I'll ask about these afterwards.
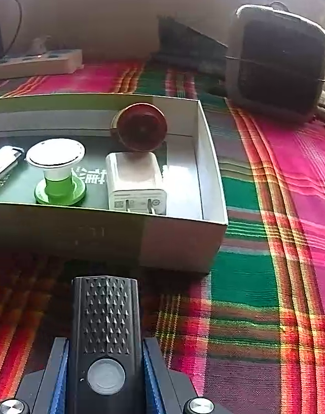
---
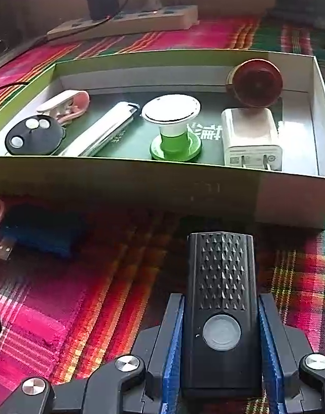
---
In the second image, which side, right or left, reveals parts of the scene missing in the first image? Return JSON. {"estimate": "left"}
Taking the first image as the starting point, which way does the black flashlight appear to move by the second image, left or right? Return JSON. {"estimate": "right"}
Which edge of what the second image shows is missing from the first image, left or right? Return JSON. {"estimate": "left"}
